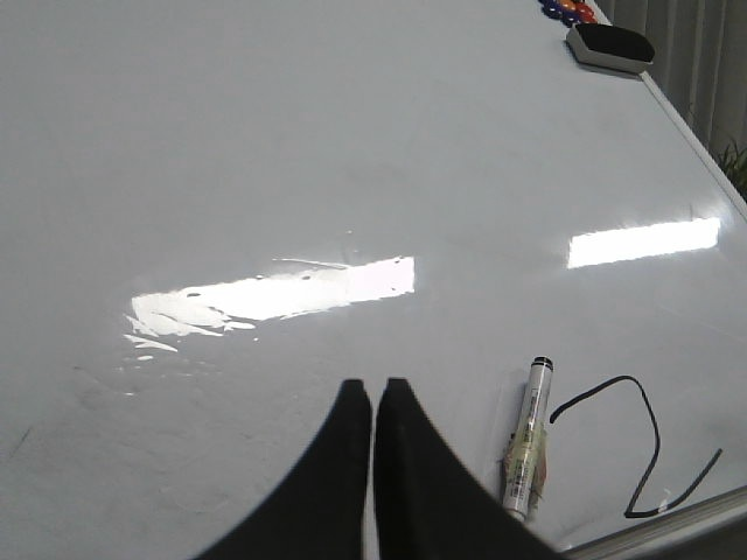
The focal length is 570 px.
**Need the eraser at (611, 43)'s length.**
12.1 cm.

